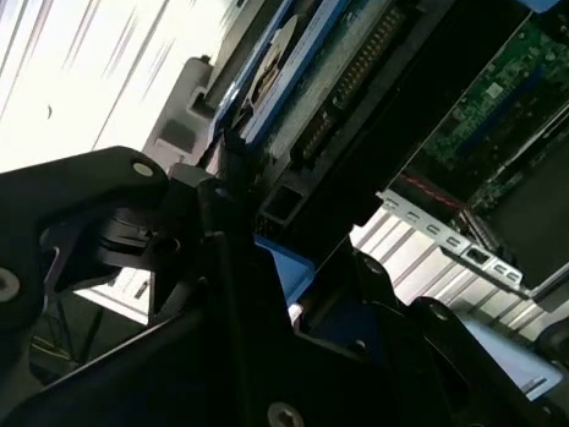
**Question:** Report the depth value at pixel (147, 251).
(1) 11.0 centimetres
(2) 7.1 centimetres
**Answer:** 1

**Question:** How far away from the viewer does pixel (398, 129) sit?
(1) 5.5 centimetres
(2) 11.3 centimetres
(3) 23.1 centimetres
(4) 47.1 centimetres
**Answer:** 2

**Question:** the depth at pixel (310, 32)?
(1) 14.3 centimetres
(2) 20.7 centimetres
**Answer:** 1

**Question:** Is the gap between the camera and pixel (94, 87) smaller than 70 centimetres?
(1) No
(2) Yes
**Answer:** 2

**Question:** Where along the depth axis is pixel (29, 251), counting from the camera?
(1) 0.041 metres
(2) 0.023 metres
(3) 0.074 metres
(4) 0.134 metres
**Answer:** 3

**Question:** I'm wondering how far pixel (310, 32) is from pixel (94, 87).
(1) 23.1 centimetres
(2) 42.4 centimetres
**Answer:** 2

